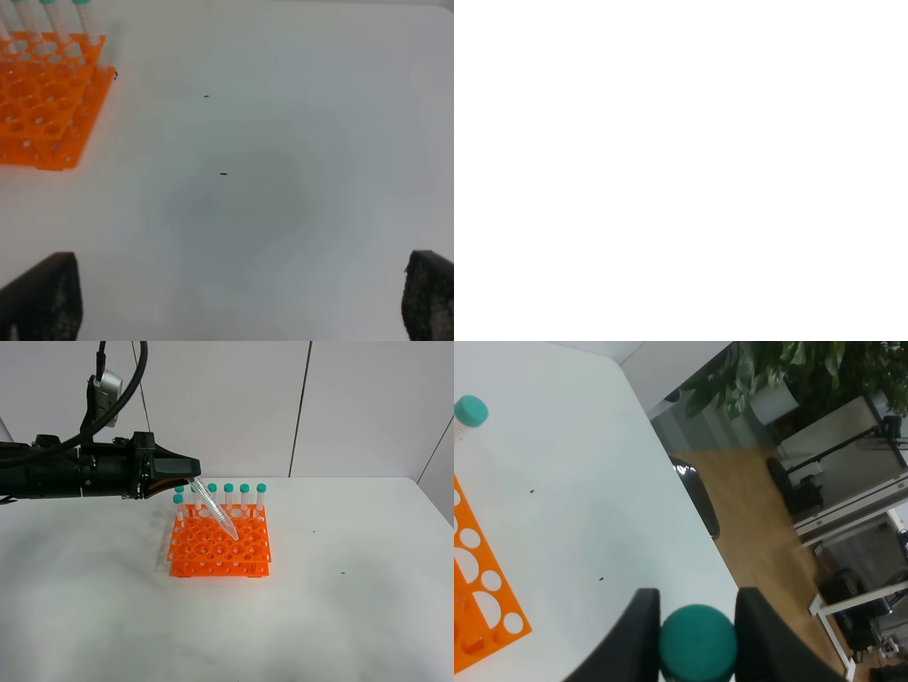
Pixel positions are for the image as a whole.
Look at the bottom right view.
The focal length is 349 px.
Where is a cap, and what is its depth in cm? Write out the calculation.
Location: (697, 643)
Edge pixels: (659, 642), (736, 642)
Span in the image = 736 - 659 = 77 px
Physical span ~ 1.8 cm
Distance = focal length * physical span / span in the image = 349 * 1.8 / 77 = 8.2 cm
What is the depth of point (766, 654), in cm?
7.1
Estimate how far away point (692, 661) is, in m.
0.081
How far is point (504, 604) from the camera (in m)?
0.278
